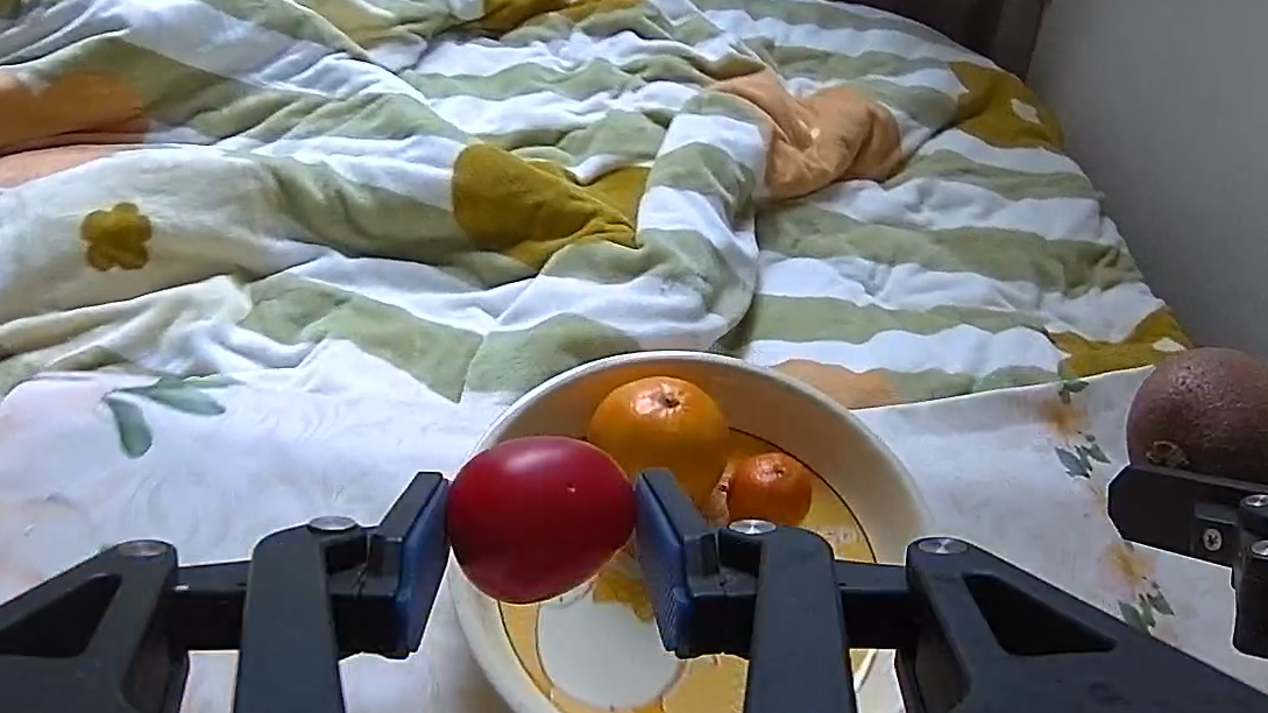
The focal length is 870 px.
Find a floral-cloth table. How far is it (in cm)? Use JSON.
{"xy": [264, 473], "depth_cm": 35.2}
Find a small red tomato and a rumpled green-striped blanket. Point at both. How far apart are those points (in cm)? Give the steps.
Small red tomato: pixel (540, 517), depth ~ 13.1 cm
Rumpled green-striped blanket: pixel (311, 169), depth ~ 73.6 cm
Difference in the image plane ~ 24.9 cm
Depth difference = 73.6 - 13.1 = 60.5 cm
Distance = sqrt(difference in the image plane**2 + depth difference**2) = sqrt(24.9**2 + 60.5**2) = 65.4 cm
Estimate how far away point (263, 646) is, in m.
0.076
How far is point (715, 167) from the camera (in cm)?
77.3
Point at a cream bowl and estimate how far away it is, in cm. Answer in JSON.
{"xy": [877, 450], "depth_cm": 34.9}
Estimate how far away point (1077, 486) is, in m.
0.381
